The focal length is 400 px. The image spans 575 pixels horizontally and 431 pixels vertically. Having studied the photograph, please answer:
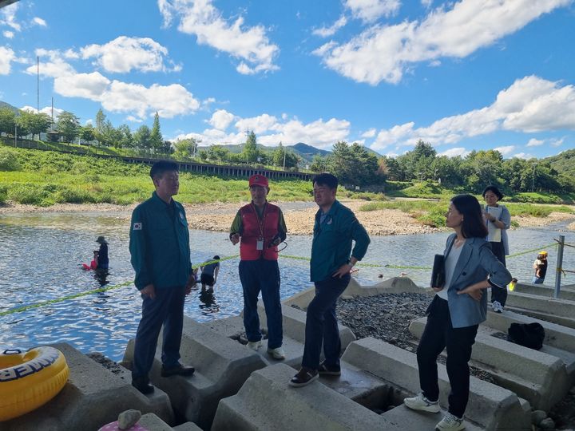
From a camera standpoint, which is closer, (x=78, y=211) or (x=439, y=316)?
(x=439, y=316)

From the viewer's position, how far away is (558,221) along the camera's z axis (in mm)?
45781

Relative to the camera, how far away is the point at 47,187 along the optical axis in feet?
120

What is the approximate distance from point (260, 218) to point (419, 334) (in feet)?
10.4

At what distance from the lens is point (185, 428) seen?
312 cm

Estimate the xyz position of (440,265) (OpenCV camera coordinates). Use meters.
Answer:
(1.26, 0.41, 3.28)

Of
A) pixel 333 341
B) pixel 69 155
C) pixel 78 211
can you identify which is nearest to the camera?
pixel 333 341

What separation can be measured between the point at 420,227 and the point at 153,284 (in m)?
31.8

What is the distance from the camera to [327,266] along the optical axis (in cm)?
365

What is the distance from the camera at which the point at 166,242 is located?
3.61 metres

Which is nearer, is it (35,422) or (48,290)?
(35,422)

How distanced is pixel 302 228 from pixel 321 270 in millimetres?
24364

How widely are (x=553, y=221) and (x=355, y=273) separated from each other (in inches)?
1625

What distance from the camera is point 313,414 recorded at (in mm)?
3121

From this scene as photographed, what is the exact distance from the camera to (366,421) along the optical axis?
9.90ft

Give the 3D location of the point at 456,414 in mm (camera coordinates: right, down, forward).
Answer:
(1336, 1575, 3141)

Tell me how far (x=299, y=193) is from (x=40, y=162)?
36436 mm

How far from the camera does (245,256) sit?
439 cm

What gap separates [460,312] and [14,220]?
93.3 feet

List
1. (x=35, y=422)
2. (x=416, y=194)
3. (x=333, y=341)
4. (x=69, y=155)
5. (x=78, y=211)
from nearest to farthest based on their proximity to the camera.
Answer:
(x=35, y=422), (x=333, y=341), (x=78, y=211), (x=69, y=155), (x=416, y=194)

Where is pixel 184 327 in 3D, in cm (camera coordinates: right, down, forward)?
(-129, 140, 497)

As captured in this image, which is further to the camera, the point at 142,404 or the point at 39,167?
the point at 39,167

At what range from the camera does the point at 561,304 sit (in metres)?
6.69
